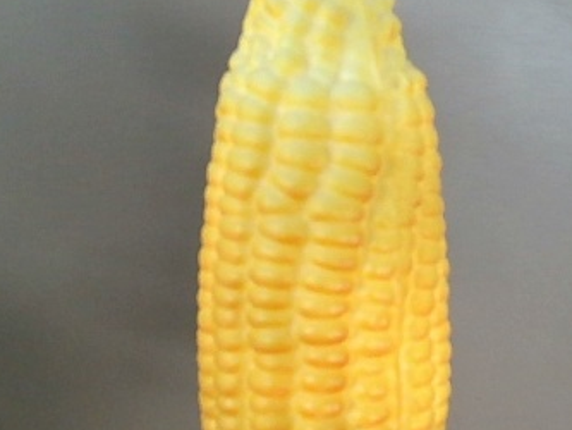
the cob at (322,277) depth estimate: 11.1 centimetres
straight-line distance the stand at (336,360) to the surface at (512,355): stand not found
